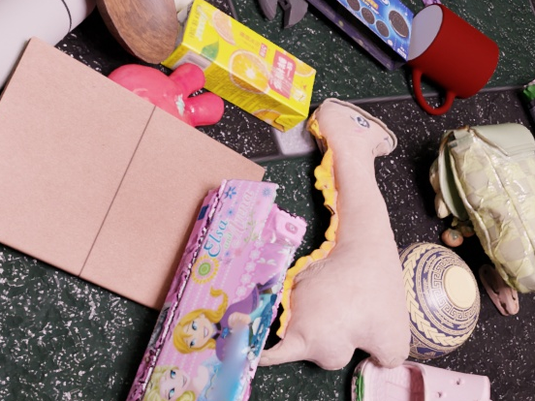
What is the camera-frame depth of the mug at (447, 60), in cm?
96.2
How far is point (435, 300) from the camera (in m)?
0.815
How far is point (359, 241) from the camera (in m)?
0.757
